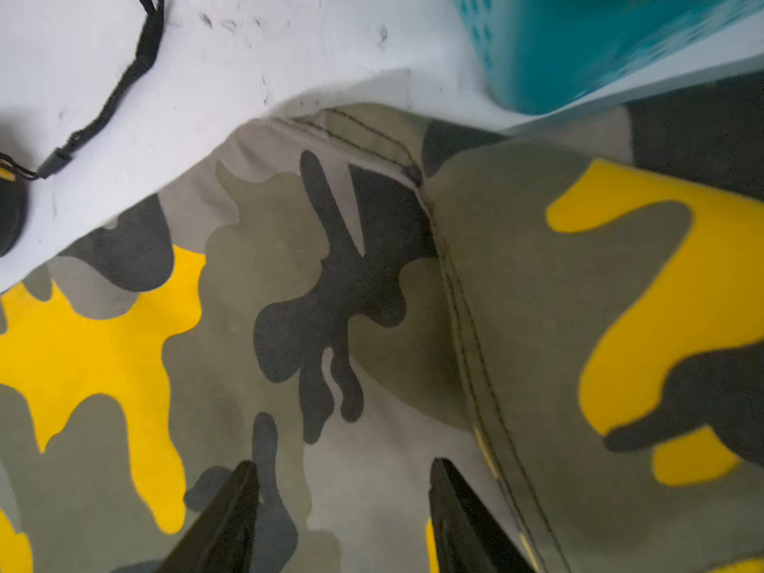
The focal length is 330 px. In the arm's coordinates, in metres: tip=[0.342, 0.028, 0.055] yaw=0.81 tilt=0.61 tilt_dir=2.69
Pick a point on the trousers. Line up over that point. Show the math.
Trousers: at (319, 309)
Spot straight below the gripper: (358, 433)
Offset right in the picture ≈ -0.015 m
Offset up in the picture ≈ 0.048 m
Picture right, in the arm's axes = (cos(yaw), sin(yaw)) = (cos(0.81), sin(0.81)) = (0.689, 0.724)
Picture up, in the arm's axes = (-sin(yaw), cos(yaw)) = (-0.724, 0.689)
Move = offset right × picture right + offset up × picture up = -0.015 × (0.689, 0.724) + 0.048 × (-0.724, 0.689) = (-0.045, 0.022) m
Target = tip + move = (0.342, 0.028) + (-0.045, 0.022) = (0.297, 0.050) m
Length of the move = √((-0.045)² + 0.022²) = 0.050 m
Lined up already (within 0.02 m)? 0.050 ≥ 0.02, so no
